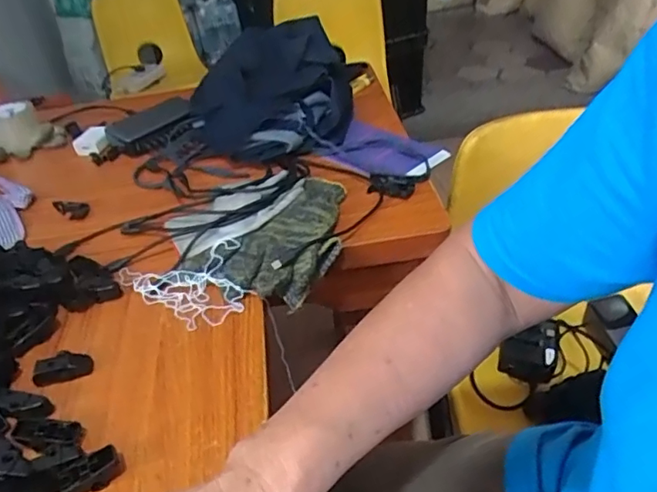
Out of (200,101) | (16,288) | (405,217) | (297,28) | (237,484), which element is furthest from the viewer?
(297,28)

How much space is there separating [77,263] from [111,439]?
20.8 centimetres

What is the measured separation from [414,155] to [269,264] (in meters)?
0.26

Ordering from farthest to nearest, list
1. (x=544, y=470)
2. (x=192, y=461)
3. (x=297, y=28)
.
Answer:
1. (x=297, y=28)
2. (x=544, y=470)
3. (x=192, y=461)

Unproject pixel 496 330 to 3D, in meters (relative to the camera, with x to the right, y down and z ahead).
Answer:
(0.112, 0.056, 0.365)

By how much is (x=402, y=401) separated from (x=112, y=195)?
19.72 inches

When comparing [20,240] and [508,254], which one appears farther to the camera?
[20,240]

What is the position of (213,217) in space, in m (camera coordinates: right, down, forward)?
(-0.120, -0.029, 0.563)

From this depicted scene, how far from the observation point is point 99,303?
19.75 inches

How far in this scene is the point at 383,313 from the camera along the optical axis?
354 millimetres

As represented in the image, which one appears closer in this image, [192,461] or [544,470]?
[192,461]

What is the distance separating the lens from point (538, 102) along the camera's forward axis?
8.216 feet

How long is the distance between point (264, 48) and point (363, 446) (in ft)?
2.24

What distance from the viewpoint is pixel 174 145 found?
0.73 m

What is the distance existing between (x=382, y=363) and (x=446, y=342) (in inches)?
1.80

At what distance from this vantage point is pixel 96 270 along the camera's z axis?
1.712 feet

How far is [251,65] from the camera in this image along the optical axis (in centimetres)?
82.0

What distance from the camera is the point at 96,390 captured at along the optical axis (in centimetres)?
42.8

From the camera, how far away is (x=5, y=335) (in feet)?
1.51

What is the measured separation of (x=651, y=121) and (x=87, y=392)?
0.42 m

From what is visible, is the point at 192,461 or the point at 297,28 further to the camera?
the point at 297,28

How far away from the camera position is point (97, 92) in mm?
2350

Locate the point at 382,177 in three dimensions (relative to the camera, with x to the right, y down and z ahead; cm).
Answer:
(6.3, -7.9, 63.5)
